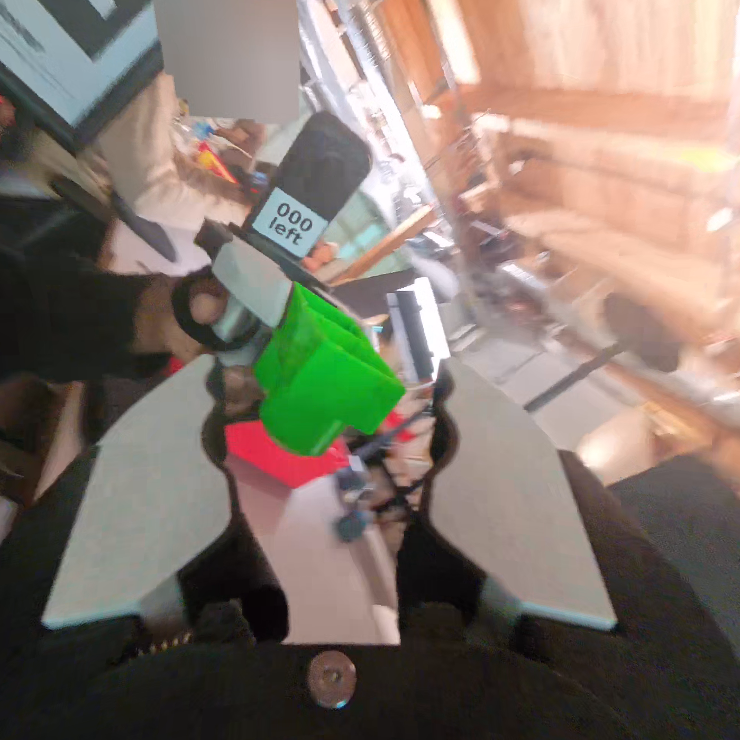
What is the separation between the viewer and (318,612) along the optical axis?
0.522m

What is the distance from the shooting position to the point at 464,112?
4.152 metres

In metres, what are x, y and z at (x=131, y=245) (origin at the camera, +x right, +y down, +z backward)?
(-0.469, -0.242, -0.800)

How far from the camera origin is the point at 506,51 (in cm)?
408.8

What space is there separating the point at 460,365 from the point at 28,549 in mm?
104

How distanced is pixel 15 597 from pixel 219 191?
1.247 m

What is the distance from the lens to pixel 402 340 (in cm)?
108.2

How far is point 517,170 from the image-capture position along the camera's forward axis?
4.732 m

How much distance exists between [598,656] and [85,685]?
0.214 ft

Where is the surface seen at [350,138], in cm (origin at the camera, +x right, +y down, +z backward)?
(-1.3, -12.9, -24.5)

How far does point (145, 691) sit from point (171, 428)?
54 millimetres

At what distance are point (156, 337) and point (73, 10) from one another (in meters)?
0.381

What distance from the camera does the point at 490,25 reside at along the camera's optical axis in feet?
13.308

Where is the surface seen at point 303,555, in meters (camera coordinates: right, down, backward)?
(-0.096, 0.260, -0.578)

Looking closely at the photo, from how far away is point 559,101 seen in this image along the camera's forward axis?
12.141ft

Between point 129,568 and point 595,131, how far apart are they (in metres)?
3.901

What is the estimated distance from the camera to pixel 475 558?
0.069 meters

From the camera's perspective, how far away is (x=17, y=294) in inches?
10.63
